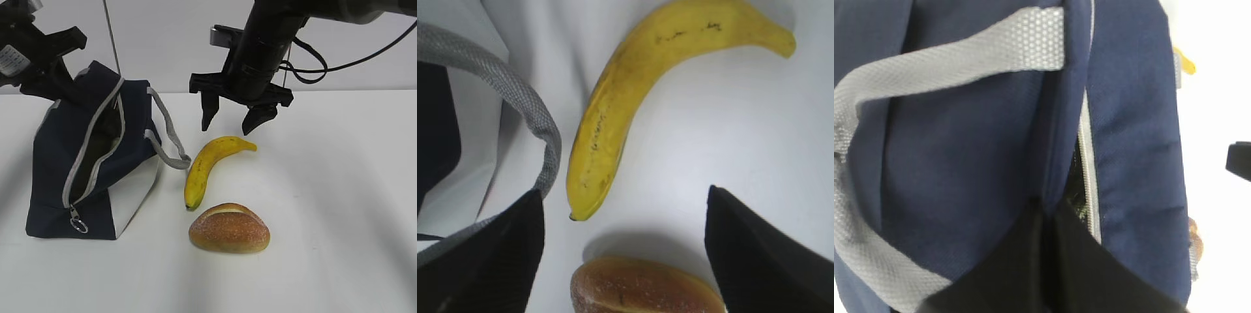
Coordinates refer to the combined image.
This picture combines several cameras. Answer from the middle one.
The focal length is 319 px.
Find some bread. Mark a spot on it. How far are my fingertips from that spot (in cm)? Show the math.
Where the fingertips would meet: at (624, 211), depth ~ 12.1 cm
Bread: at (646, 287), depth ~ 22.5 cm
Forward = object depth - fingertip depth = 22.5 - 12.1 = 10.4 cm
Right of the fingertips ~ 1.4 cm
Down from the fingertips ~ 7.4 cm
Distance = sqrt(forward**2 + right**2 + down**2) = sqrt(10.4**2 + 1.4**2 + 7.4**2) = 12.8 cm
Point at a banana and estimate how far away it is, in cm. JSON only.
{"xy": [632, 98], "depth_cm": 20.8}
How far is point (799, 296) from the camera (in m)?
0.060
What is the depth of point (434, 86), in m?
0.167
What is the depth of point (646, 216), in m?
0.262
